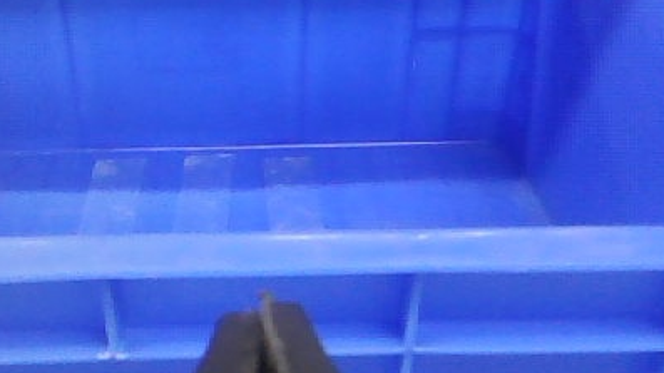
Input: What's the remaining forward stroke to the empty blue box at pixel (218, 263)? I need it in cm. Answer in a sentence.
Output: The gripper's remaining advance to be level with the empty blue box at pixel (218, 263) is 5.7 centimetres.
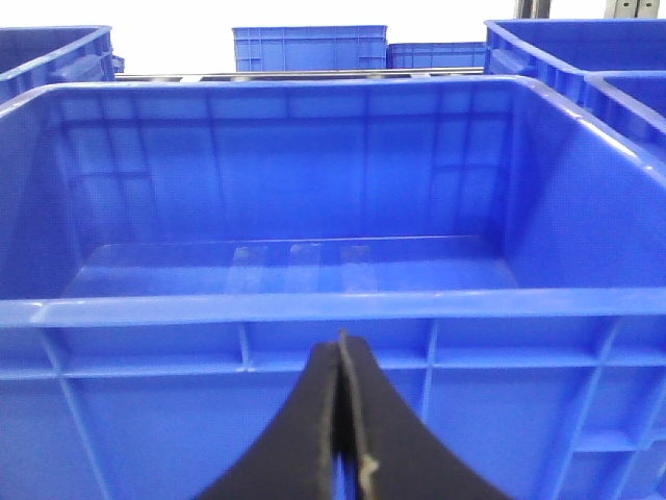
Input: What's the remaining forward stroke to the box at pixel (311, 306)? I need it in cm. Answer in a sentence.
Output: The gripper's remaining advance to be level with the box at pixel (311, 306) is 6.0 centimetres.
